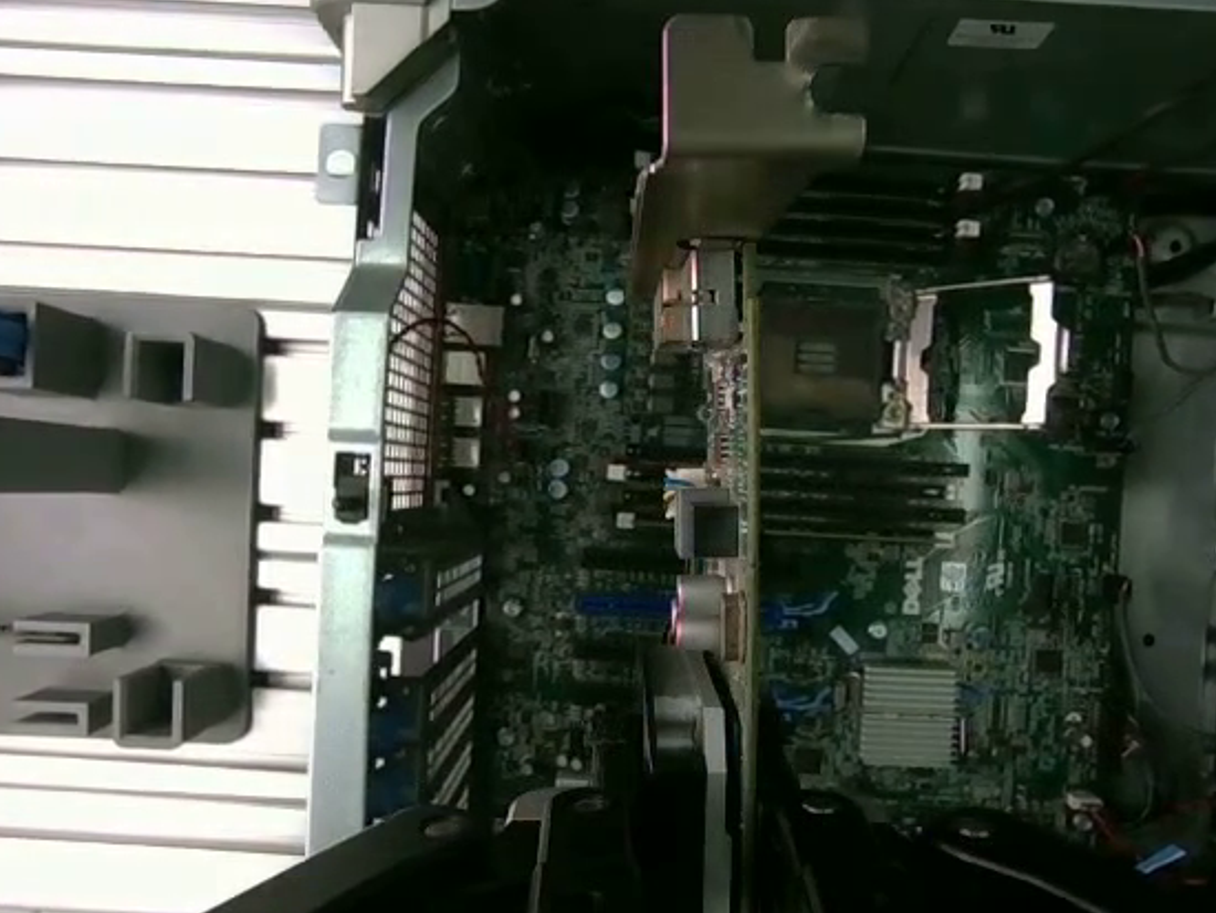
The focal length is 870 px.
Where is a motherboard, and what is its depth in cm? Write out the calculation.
Pixel: (938, 560)
Edges: (456, 490), (1116, 509)
Size in the image = √((1116 − 456)² + (509 − 490)²) = 660 px
Actual size ≈ 29.7 cm
Depth = focal length × actual size / size in the image = 870 × 29.7 / 660 = 39.1 cm
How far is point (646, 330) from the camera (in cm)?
39.1
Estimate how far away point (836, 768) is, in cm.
39.2
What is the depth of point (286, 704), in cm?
41.7
